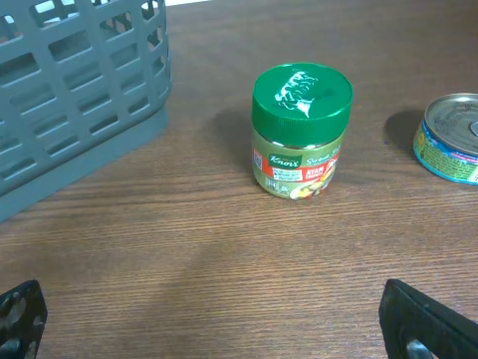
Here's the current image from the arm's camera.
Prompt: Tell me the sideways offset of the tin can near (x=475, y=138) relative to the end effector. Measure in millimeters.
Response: 199mm right

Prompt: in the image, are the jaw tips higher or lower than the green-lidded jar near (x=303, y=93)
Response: lower

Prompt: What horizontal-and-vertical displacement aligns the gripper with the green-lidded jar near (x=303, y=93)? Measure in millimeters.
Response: 58mm right; 33mm up

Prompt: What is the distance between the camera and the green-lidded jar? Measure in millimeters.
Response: about 216mm

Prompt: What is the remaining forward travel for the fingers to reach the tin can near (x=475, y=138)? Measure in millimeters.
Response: about 166mm

